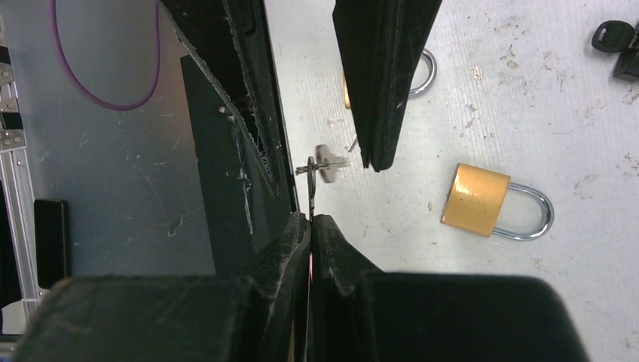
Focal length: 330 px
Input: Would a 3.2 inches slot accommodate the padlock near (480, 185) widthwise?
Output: yes
